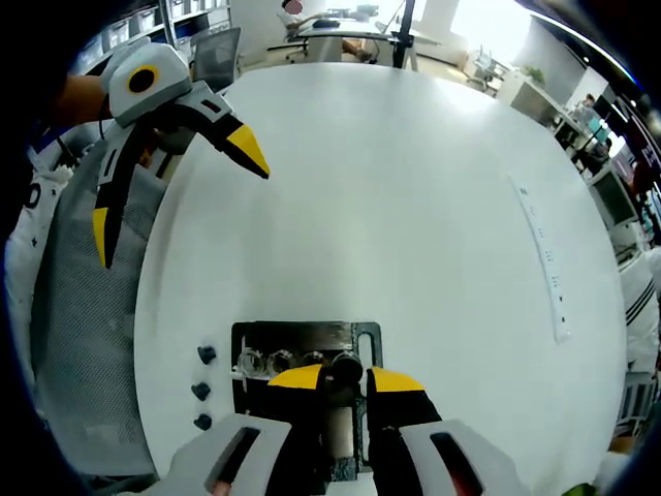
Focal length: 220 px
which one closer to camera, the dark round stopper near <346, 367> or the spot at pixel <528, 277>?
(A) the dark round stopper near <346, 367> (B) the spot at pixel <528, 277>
A

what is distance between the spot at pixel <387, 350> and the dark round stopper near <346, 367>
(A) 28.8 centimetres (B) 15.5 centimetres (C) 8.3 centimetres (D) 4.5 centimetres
C

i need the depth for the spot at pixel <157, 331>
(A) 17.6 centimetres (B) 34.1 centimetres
A

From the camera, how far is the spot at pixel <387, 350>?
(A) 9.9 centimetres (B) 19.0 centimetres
B

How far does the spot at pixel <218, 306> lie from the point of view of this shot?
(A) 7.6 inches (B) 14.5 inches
A

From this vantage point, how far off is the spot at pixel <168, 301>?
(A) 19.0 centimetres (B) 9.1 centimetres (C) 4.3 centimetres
A

